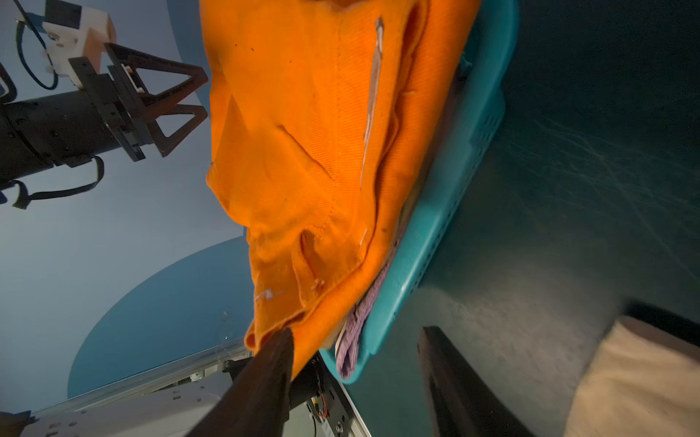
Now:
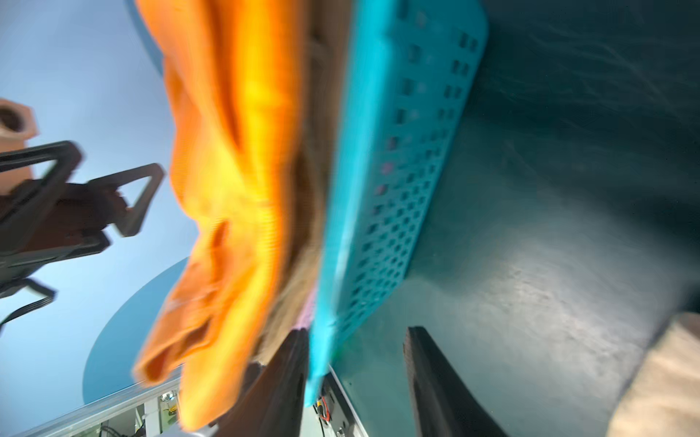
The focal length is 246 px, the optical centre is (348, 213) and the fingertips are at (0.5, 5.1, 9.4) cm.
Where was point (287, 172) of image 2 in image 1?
[399, 212]
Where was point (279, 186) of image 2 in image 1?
[394, 220]
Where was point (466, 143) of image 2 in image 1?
[481, 185]
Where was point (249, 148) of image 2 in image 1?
[382, 195]
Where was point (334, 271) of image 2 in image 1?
[406, 278]
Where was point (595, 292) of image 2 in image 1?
[567, 301]
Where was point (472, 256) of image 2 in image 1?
[479, 271]
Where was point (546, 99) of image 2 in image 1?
[542, 166]
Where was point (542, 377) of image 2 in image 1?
[529, 364]
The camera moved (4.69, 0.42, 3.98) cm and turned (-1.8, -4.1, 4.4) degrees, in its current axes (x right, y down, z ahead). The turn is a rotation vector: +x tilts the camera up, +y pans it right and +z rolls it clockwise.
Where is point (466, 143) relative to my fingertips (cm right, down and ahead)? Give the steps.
In image 1: (481, 185)
Lens distortion: small
With the camera's turn undone = (481, 185) rotated by (1.8, 4.1, -4.4) degrees = (502, 164)
Parallax in x = 502 - 466 = 36 px
Pixels from centre = 502 - 348 = 154 px
Depth = (focal length * move right - pixels from centre * move ahead) / parallax = (246 * 4.69 - 154 * 3.98) / 36 = (1153.74 - 612.92) / 36 = 540.82 / 36 = 15.0 cm
Right of the camera: about 7.2 cm
Down from the camera: about -4.0 cm
From the fingertips = (right, down, depth) - fingertips = (7.2, -4.0, 15.0) - (0.5, 5.1, 9.4) = (6.7, -9.1, 5.6) cm
Between the fingers? no
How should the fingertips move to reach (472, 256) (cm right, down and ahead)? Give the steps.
In image 1: (479, 271)
Lens distortion: small
With the camera's turn undone = (479, 271) rotated by (1.8, 4.1, -4.4) degrees = (506, 254)
Parallax in x = 506 - 472 = 34 px
Pixels from centre = 506 - 348 = 158 px
Depth = (focal length * move right - pixels from centre * move ahead) / parallax = (246 * 4.69 - 158 * 3.98) / 34 = (1153.74 - 628.84) / 34 = 524.9 / 34 = 15.4 cm
Right of the camera: about 7.9 cm
Down from the camera: about 2.5 cm
From the fingertips = (right, down, depth) - fingertips = (7.9, 2.5, 15.4) - (0.5, 5.1, 9.4) = (7.4, -2.6, 6.0) cm
Between the fingers? no
